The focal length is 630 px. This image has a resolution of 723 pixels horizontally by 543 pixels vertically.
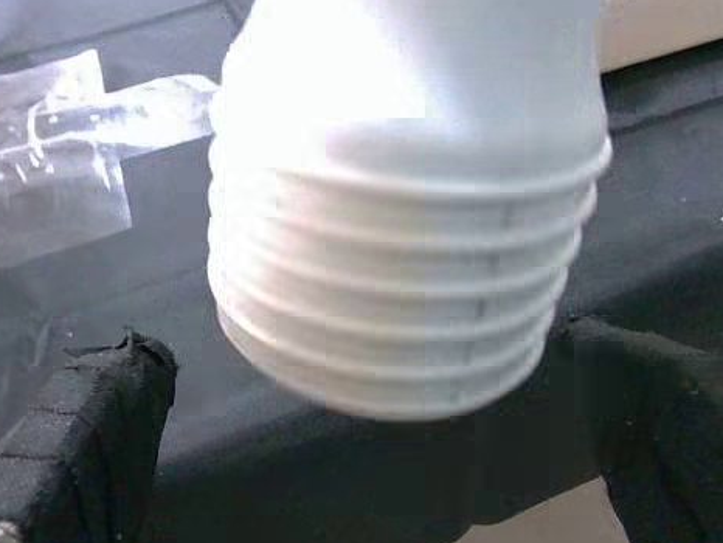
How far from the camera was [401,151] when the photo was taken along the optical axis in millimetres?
72

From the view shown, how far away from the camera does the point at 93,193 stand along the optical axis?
0.258 meters

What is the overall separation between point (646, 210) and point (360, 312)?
18.4 centimetres

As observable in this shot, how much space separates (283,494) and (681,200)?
173 mm

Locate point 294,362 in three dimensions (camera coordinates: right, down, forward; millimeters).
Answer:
(-9, 13, 88)

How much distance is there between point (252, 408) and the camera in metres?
0.186

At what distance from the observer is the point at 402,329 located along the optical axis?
0.083 m

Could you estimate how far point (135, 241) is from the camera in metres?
0.238

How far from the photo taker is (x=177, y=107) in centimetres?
29.6

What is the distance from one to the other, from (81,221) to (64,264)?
24 millimetres

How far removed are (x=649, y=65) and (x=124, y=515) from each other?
292 millimetres

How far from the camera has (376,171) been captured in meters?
0.072

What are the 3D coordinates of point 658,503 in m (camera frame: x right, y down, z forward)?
(0.036, 0.028, 0.077)

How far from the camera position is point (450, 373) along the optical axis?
0.090 metres

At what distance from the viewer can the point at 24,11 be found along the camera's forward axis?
377mm

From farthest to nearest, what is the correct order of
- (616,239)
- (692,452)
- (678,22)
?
(678,22)
(616,239)
(692,452)

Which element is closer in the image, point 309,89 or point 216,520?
point 309,89

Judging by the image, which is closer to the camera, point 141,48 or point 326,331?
point 326,331

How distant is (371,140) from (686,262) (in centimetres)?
18.3

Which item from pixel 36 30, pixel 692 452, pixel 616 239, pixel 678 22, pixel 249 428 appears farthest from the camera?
pixel 36 30

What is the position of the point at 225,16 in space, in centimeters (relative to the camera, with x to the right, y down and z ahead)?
(-7.6, -14.3, 35.4)

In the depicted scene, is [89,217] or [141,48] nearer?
[89,217]

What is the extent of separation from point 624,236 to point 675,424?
0.529 ft
